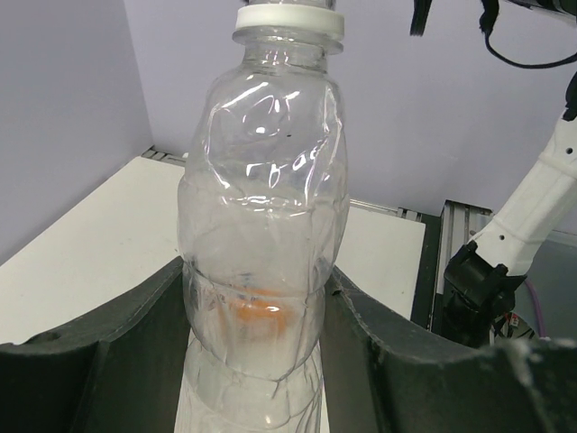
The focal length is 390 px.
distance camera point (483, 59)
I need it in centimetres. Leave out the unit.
65.5
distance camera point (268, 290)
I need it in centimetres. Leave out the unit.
10.5
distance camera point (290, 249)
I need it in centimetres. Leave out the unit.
10.3
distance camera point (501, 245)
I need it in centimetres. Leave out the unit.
49.5
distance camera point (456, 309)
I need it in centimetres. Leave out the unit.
57.4
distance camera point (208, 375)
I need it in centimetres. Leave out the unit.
11.5
